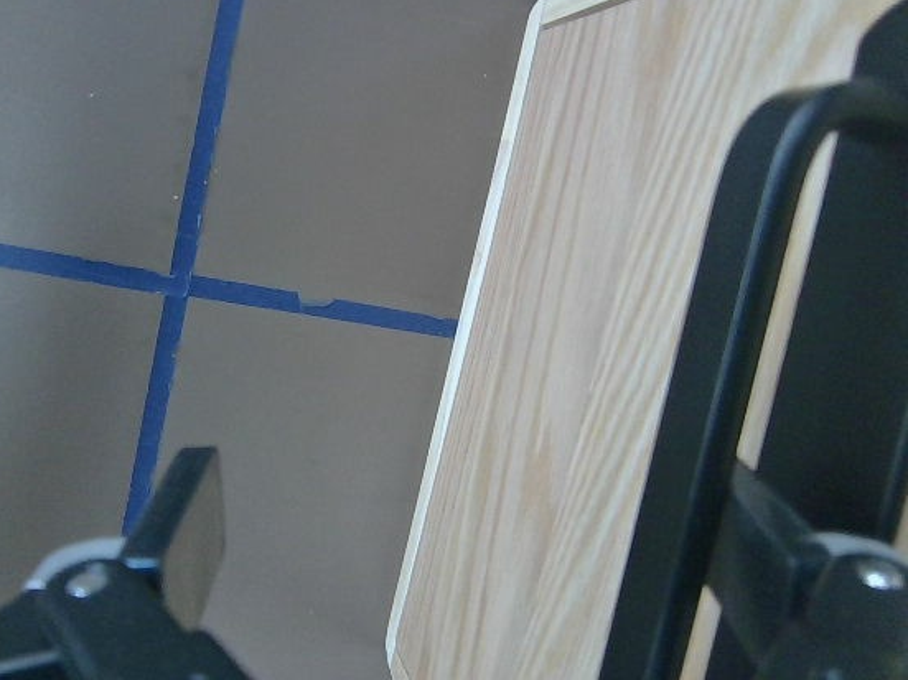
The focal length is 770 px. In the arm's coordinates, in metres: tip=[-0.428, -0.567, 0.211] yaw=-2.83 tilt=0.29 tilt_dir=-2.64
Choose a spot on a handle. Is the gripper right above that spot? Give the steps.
Handle: at (694, 386)
Going straight down, the gripper lands at: (305, 306)
Gap right in the picture ≈ 0.028 m
Gap up in the picture ≈ 0.026 m (as if seen from straight overhead; perspective puts the point's pixel below the landing spot)
Picture right, in the arm's axes = (cos(yaw), sin(yaw)) = (cos(-2.83), sin(-2.83)) = (-0.952, -0.307)
Picture up, in the arm's axes = (-sin(yaw), cos(yaw)) = (0.307, -0.952)
Move = gap right · picture right + gap up · picture up = 0.028 · (-0.952, -0.307) + 0.026 · (0.307, -0.952) = (-0.019, -0.033) m
Target = tip + move = (-0.428, -0.567) + (-0.019, -0.033) = (-0.447, -0.600) m
Distance to move = √((-0.019)² + (-0.033)²) = 0.038 m
Lined up (within 0.02 m)? 0.038 ≥ 0.02, so no
